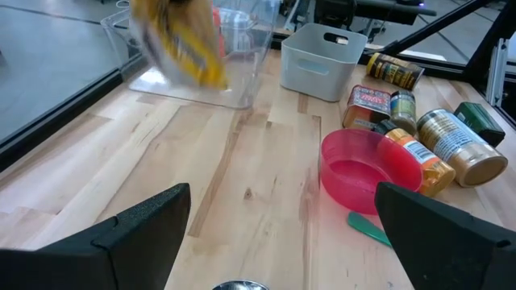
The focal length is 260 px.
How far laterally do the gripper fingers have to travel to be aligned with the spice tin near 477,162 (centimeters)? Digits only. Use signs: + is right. 25.6
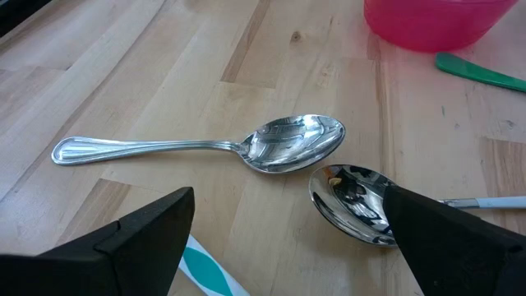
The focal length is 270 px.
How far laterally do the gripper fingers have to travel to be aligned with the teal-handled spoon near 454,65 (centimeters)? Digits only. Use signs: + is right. 13.5
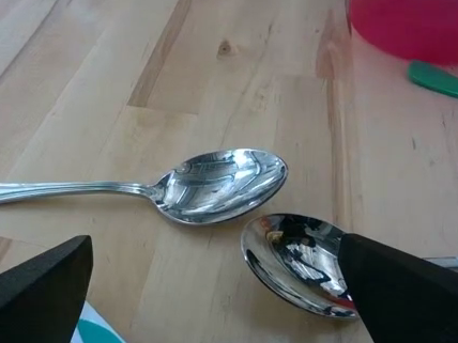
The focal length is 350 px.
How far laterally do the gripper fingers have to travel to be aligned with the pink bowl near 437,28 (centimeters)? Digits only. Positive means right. 12.8
